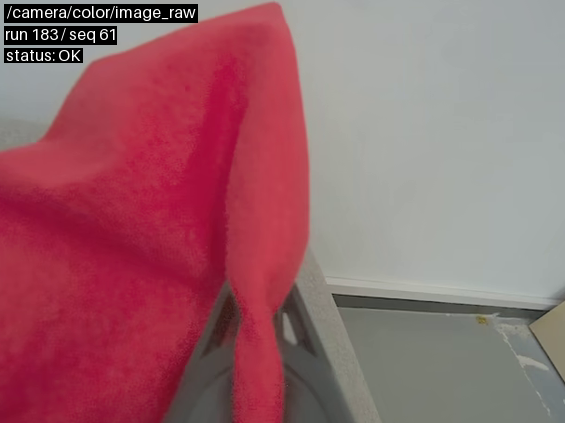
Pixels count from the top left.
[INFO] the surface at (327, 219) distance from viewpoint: 54.9 cm
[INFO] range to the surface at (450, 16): 42.6 cm
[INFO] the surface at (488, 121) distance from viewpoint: 51.2 cm
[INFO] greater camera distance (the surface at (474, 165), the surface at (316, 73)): the surface at (474, 165)
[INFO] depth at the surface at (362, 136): 48.6 cm
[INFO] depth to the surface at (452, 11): 42.3 cm
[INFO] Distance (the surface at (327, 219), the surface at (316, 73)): 18.1 cm
